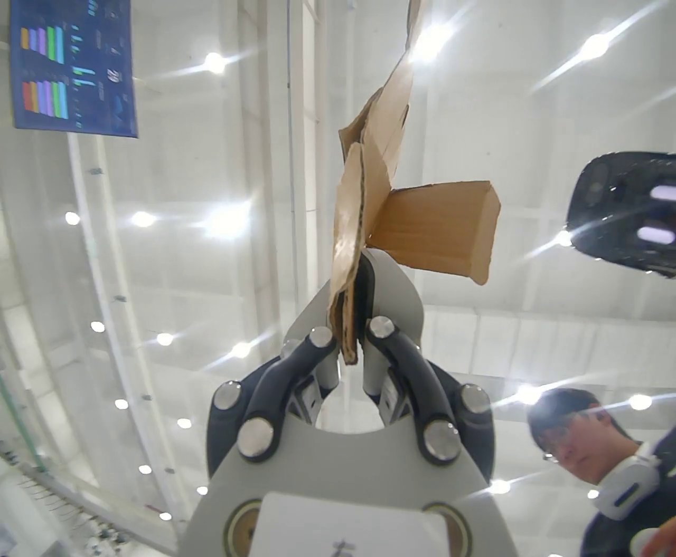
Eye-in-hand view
<question>For the point at (x=123, y=130) and the point at (x=500, y=305), whose distance to the camera is larger?</question>
<answer>the point at (x=500, y=305)</answer>
<question>How far is the point at (x=453, y=137) from me, looking through this camera? Roughly is fine.</question>
<answer>~380 cm</answer>
<question>In this image, which is closer: the point at (x=153, y=494) or the point at (x=209, y=69)?</question>
<answer>the point at (x=209, y=69)</answer>
<question>What distance is the point at (x=281, y=256) from the camera at? Roughly is fine.</question>
<answer>~476 cm</answer>
